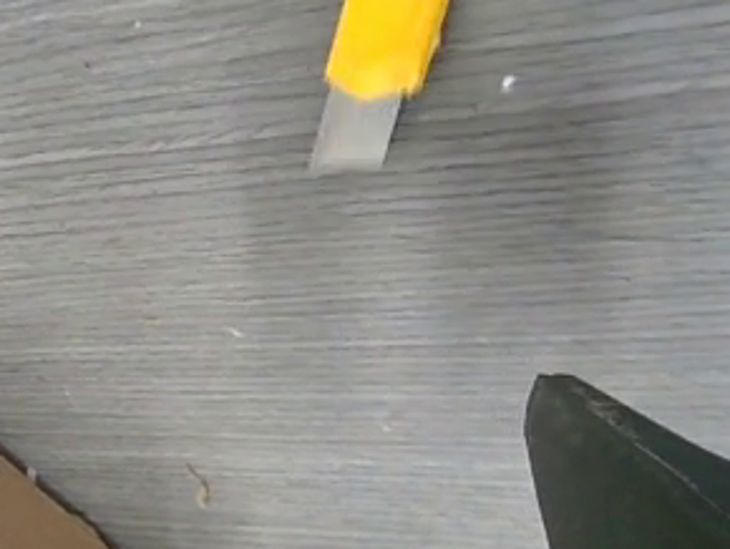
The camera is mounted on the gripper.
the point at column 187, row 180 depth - 248 mm.
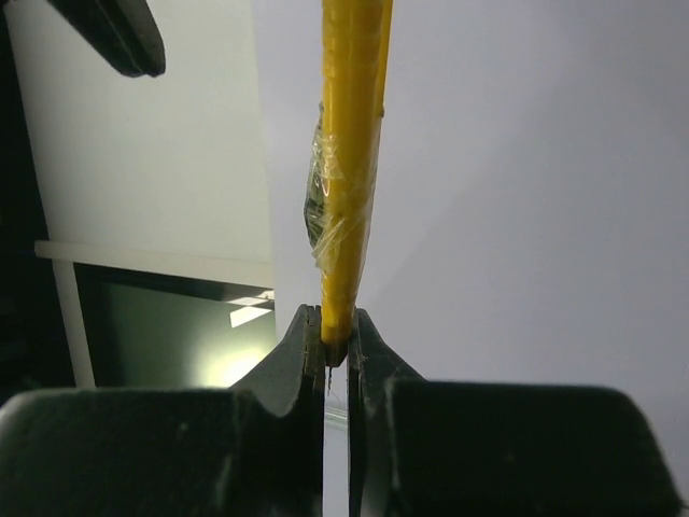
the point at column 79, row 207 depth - 1923 mm.
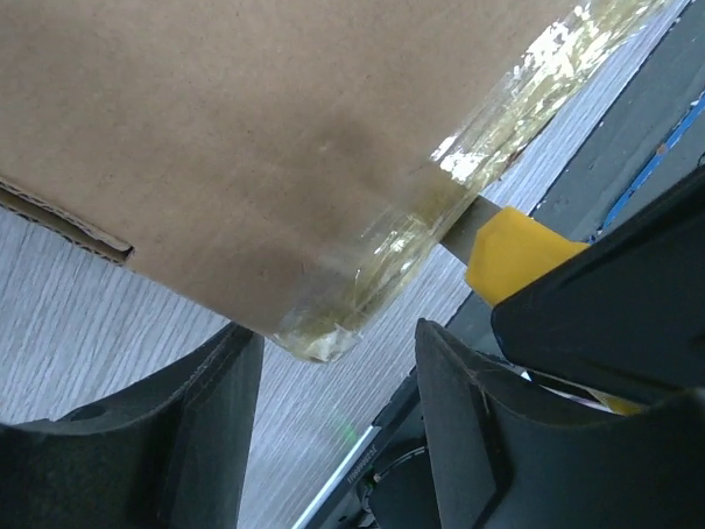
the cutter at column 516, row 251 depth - 113 mm.
